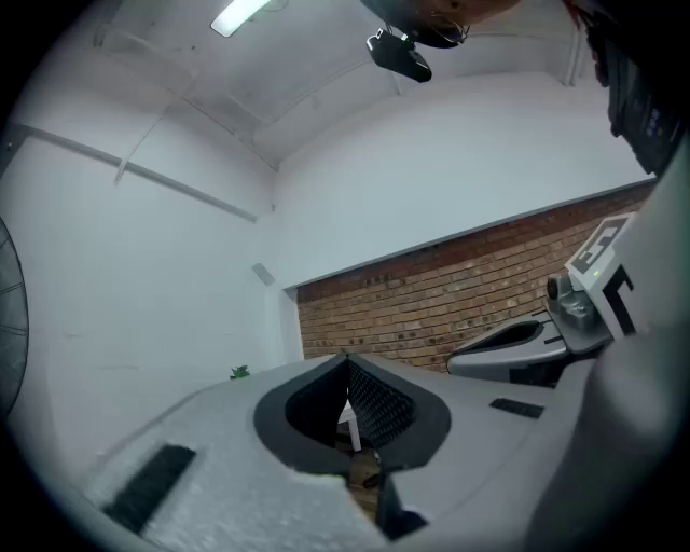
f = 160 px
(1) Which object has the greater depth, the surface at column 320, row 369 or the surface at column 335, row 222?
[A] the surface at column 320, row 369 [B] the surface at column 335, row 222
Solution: [B] the surface at column 335, row 222
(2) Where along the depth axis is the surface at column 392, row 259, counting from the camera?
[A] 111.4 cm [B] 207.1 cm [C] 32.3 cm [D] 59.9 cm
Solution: [A] 111.4 cm
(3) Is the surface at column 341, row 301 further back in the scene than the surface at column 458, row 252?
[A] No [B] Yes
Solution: [B] Yes
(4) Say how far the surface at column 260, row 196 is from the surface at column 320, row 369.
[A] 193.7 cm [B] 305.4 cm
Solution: [A] 193.7 cm
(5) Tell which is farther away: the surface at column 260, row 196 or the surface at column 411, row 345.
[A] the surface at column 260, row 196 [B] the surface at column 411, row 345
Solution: [A] the surface at column 260, row 196
